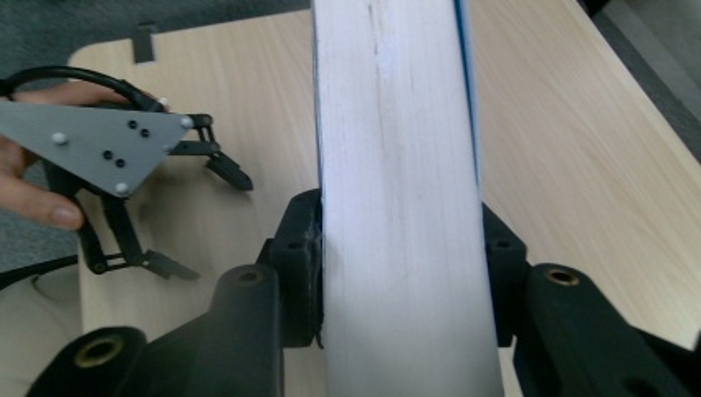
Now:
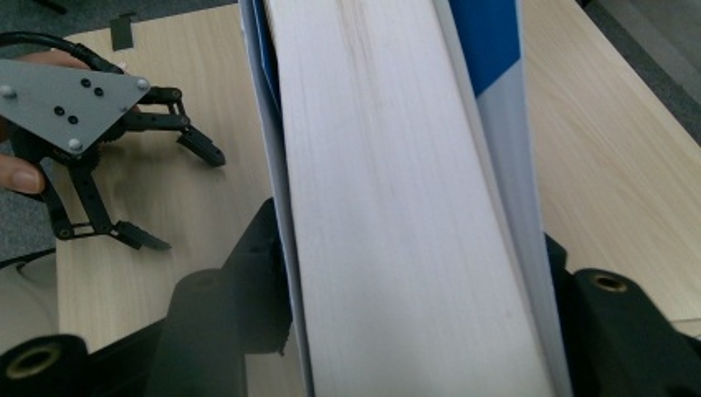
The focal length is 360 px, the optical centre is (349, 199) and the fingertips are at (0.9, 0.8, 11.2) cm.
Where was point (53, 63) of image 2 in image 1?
[92, 97]
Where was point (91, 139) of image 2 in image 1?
[137, 182]
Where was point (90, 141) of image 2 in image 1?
[136, 184]
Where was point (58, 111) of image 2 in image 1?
[107, 155]
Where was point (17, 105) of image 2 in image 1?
[68, 151]
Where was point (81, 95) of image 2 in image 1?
[128, 137]
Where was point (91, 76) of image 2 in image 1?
[138, 117]
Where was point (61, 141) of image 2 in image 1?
[109, 186]
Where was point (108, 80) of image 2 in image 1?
[154, 120]
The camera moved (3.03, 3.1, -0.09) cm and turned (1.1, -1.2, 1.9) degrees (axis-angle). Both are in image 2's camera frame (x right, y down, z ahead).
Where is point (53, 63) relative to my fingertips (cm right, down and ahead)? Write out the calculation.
In image 1: (92, 97)
Lens distortion: small
Corrected for the turn = (92, 97) rotated by (-1.1, 1.2, -1.9) degrees = (101, 114)
Disparity in y = 114 - 63 = 51 px
Pixels from centre = 114 - 199 = -85 px
Depth = (focal length * move down - pixels from centre * move ahead) / disparity = (360 * 3.1 - (-85) * (-0.09)) / 51 = (1116 - 7.65) / 51 = 1108.35 / 51 = 21.7 cm
Right of the camera: about -18.0 cm
Down from the camera: about -8.3 cm
Offset = (right, down, depth) - fingertips = (-18.0, -8.3, 21.7) - (0.9, 0.8, 11.2) = (-18.9, -9.1, 10.5) cm
If I closed now, would that point be between the fingertips? no
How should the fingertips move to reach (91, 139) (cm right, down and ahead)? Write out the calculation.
In image 1: (137, 182)
Lens distortion: small
Corrected for the turn = (137, 182) rotated by (-1.1, 1.2, -1.9) degrees = (147, 196)
Disparity in y = 196 - 139 = 57 px
Pixels from centre = 196 - 199 = -3 px
Depth = (focal length * move down - pixels from centre * move ahead) / disparity = (360 * 3.1 - (-3) * (-0.09)) / 57 = (1116 - 0.27) / 57 = 1115.73 / 57 = 19.6 cm
Right of the camera: about -14.2 cm
Down from the camera: about -3.3 cm
Offset = (right, down, depth) - fingertips = (-14.2, -3.3, 19.6) - (0.9, 0.8, 11.2) = (-15.1, -4.1, 8.4) cm
If I closed now, would that point be between the fingertips? no
